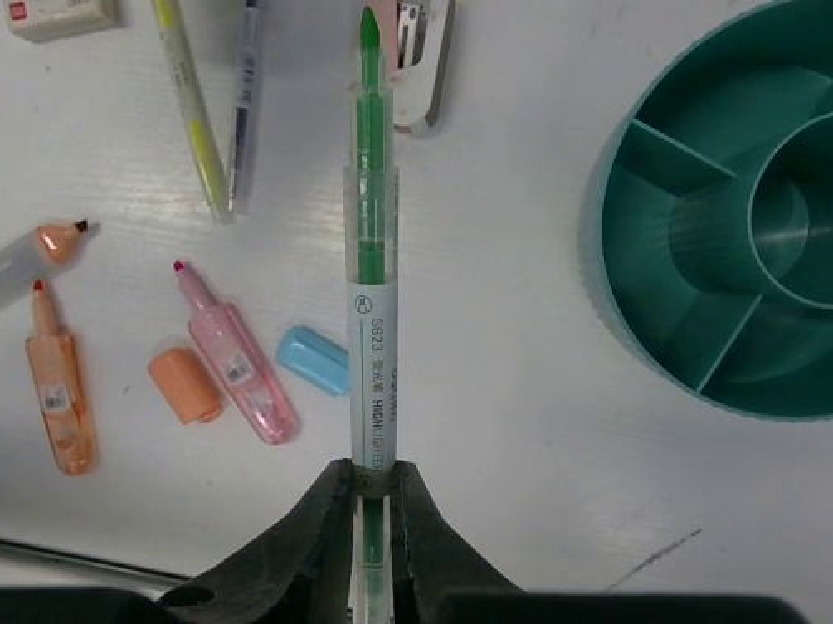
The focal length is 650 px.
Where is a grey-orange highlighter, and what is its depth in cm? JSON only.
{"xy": [10, 268], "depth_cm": 36.2}
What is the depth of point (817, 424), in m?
0.330
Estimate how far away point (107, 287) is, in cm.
36.8
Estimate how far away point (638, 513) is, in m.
0.351
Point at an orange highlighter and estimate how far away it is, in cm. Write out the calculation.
Pixel: (60, 382)
Edges: (36, 281), (79, 473)
Size in pixels = sqrt((79 - 36)^2 + (473 - 281)^2) = 197 px
Actual size ≈ 11.4 cm
Distance = focal length * actual size / size in pixels = 650 * 11.4 / 197 = 37.6 cm
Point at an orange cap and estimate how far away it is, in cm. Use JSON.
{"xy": [186, 382], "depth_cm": 35.7}
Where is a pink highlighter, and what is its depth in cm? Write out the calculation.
Pixel: (231, 349)
Edges: (179, 261), (282, 441)
Size in pixels = sqrt((282 - 179)^2 + (441 - 261)^2) = 207 px
Actual size ≈ 11.4 cm
Distance = focal length * actual size / size in pixels = 650 * 11.4 / 207 = 35.8 cm
